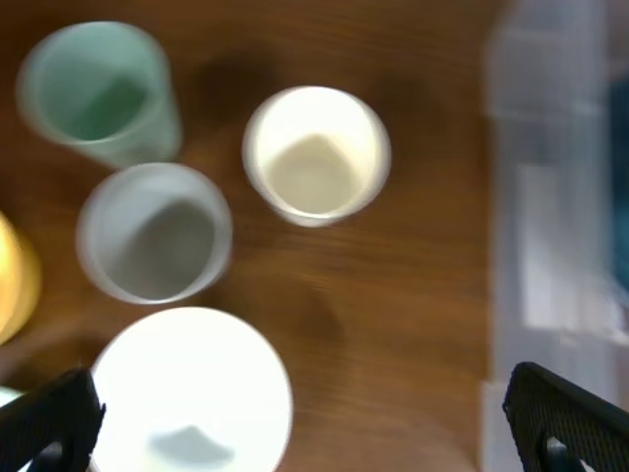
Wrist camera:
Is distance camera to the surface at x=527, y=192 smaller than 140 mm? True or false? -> False
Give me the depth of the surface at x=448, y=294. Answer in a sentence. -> The z-distance from the camera to the surface at x=448, y=294 is 315 mm.
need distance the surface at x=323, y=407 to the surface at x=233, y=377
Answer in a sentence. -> Taking depth into account, the surface at x=323, y=407 and the surface at x=233, y=377 are 66 mm apart.
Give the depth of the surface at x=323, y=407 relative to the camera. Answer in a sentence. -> The estimated depth of the surface at x=323, y=407 from the camera is 297 mm.
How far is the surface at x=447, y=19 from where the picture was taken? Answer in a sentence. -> The distance from the camera to the surface at x=447, y=19 is 358 mm.
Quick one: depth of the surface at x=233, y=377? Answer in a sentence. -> The camera sees the surface at x=233, y=377 at a depth of 289 mm.
